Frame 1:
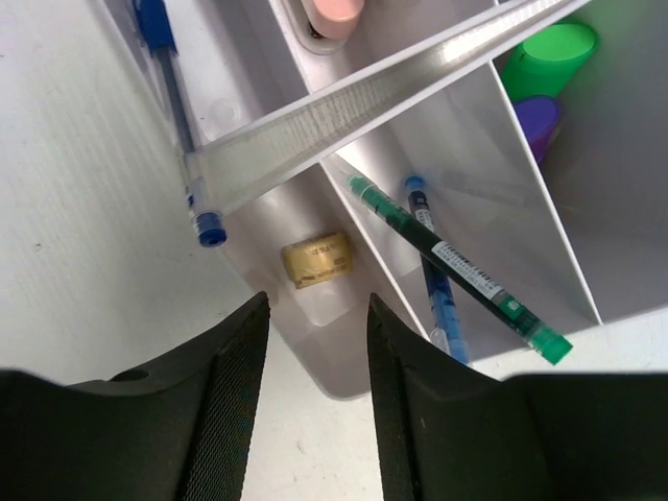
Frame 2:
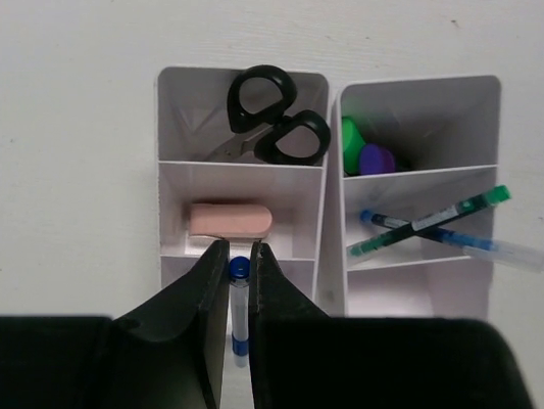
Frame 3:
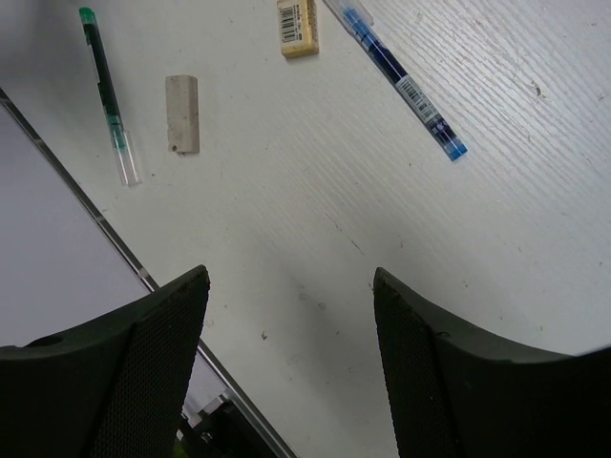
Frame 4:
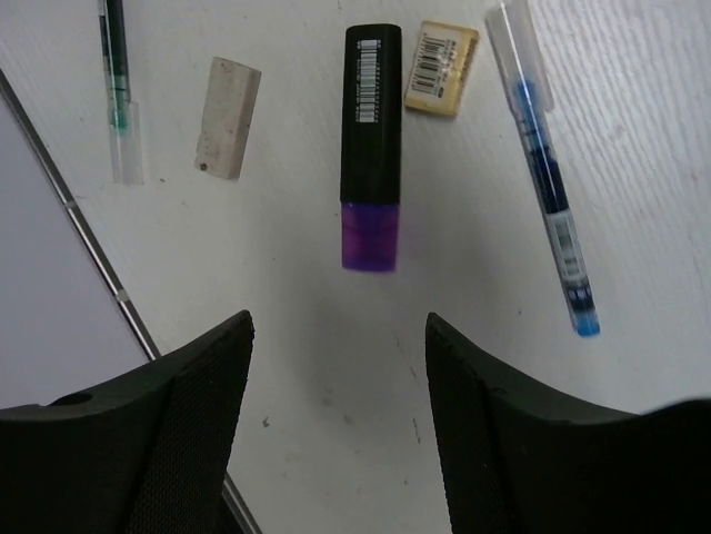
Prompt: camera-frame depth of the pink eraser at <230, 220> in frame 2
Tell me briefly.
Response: Roughly 11.5 inches.

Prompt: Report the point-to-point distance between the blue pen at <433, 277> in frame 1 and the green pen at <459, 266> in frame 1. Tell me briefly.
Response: About 0.7 inches.

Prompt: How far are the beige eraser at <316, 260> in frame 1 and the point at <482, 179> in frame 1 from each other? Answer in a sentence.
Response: I get 3.8 inches.

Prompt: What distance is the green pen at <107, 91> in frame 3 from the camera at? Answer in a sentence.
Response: I'd say 11.7 inches.

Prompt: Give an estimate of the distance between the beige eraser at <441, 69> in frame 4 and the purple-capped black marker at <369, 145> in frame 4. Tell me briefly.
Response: About 1.6 inches apart.

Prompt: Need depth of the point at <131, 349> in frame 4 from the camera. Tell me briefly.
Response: Around 11.2 inches.

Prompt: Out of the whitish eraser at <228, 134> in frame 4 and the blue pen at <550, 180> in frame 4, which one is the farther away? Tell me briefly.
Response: The whitish eraser, I'd say.

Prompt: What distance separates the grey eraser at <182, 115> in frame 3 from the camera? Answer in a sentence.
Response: I'd estimate 10.7 inches.

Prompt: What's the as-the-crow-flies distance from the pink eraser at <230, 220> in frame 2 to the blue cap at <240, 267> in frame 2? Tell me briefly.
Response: roughly 6.4 inches

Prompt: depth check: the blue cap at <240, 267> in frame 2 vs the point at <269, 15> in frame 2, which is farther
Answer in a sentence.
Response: My answer is the point at <269, 15> in frame 2.

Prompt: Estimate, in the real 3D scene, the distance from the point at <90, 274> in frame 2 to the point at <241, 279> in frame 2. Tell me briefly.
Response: About 9.1 inches.

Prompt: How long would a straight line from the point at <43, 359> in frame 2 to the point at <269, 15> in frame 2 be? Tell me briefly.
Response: About 15.6 inches.

